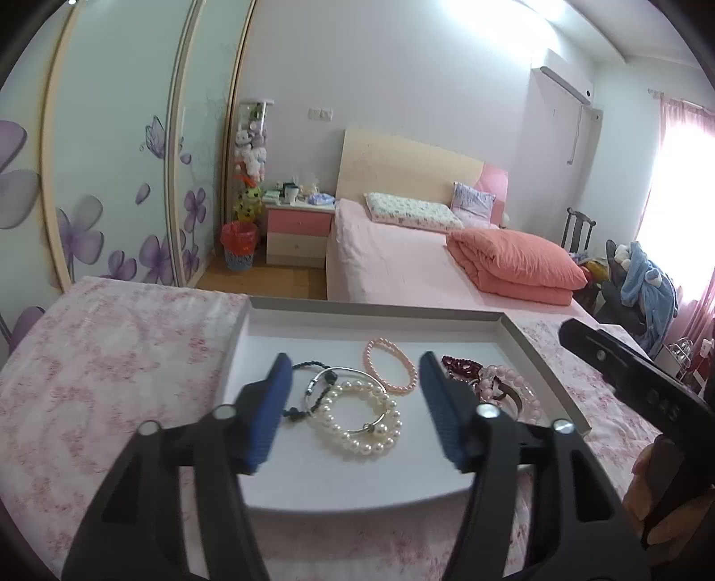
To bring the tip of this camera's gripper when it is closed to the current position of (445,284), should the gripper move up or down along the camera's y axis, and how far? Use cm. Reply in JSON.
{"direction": "up", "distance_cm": 6.7}

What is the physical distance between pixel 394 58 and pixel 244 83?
1125 mm

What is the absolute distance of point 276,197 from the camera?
168.3 centimetres

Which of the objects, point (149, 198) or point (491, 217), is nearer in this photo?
point (149, 198)

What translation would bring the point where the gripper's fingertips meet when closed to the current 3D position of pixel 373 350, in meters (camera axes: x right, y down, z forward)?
(0.018, 0.025, 0.146)

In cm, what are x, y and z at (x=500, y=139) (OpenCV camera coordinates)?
(125.4, -132.6, 188.0)

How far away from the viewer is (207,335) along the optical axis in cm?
25.1

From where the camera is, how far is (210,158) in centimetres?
145.4

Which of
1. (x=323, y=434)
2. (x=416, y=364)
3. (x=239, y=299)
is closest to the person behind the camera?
(x=323, y=434)

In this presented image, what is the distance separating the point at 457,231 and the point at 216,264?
62.87 inches

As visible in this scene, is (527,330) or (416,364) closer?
(416,364)

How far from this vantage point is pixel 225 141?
1.602 metres

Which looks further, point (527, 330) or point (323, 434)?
point (527, 330)

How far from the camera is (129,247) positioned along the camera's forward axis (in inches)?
31.97

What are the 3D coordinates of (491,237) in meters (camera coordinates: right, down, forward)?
(0.644, -0.258, 1.181)

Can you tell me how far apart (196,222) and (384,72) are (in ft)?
5.537

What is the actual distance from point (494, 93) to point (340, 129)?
137.4 cm

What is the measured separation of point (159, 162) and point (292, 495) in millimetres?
1348

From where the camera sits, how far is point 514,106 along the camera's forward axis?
1715mm

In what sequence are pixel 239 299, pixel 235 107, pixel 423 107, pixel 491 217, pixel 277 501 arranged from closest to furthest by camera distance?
pixel 277 501 < pixel 239 299 < pixel 235 107 < pixel 423 107 < pixel 491 217

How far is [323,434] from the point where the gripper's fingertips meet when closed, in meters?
0.095

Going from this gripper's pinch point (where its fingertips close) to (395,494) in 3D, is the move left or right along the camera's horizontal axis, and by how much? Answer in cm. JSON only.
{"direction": "right", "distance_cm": 2.7}

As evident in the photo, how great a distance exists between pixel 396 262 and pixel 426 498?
1.143m

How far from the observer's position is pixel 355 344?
28.1cm

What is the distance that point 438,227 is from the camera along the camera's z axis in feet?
5.582

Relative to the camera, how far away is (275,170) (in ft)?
6.088

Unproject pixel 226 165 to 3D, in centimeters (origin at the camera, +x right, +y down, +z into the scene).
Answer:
(-95.3, -92.6, 169.6)
